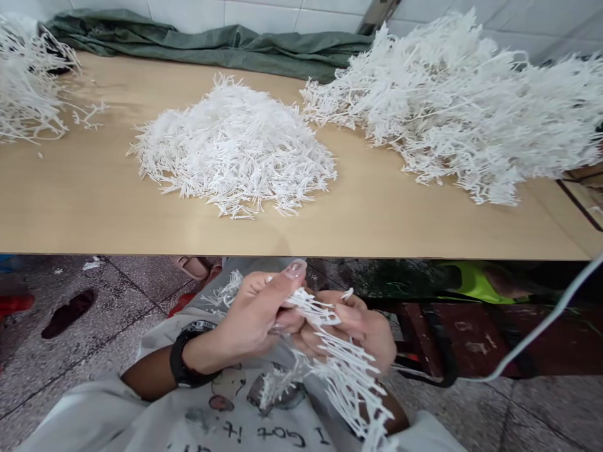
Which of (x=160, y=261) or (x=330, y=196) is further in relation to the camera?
(x=160, y=261)

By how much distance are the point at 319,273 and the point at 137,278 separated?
92.4 centimetres

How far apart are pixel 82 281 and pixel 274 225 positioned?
108.2 centimetres

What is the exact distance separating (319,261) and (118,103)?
1.14 m

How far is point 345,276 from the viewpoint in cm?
118.5

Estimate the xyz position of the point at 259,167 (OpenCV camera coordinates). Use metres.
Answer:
(-0.054, -0.102, 0.256)

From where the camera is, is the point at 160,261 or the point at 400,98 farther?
the point at 160,261

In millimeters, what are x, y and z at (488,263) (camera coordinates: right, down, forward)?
(871, 243, 1321)

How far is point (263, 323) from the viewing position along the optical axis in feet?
0.44

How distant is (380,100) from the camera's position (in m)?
0.38

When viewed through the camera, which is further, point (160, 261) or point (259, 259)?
point (160, 261)

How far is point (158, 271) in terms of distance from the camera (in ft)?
2.64

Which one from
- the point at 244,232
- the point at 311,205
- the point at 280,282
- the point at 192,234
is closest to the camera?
the point at 280,282

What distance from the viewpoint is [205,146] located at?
240 mm

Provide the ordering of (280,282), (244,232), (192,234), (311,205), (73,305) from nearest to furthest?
(280,282) → (192,234) → (244,232) → (311,205) → (73,305)

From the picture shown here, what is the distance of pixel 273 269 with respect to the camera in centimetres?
38.2

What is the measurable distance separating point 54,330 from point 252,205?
3.673 feet

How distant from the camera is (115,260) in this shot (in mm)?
753

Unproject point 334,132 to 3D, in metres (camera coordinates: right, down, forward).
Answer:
(0.059, -0.243, 0.431)

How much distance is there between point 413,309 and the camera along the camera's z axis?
2.005 ft

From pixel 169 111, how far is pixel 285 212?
268 mm

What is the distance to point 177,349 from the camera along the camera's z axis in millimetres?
168

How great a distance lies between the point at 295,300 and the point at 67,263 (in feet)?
4.03
